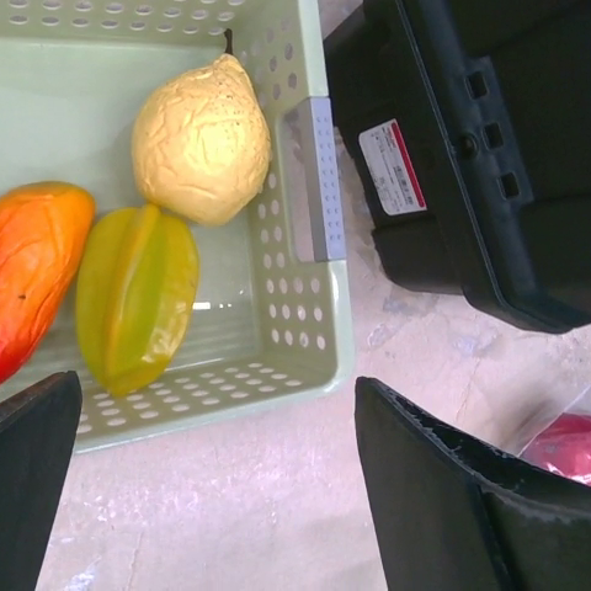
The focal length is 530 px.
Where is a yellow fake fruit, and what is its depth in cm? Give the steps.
Pixel: (138, 270)
Edge pixels: (114, 394), (153, 205)
Size in the image = √((153 − 114)² + (394 − 205)²) = 193 px
Physical size ≈ 9.6 cm
Depth = focal length × physical size ÷ size in the image = 530 × 9.6 ÷ 193 = 26.4 cm
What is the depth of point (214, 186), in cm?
25.5
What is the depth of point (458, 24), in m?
0.231
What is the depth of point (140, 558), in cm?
31.2
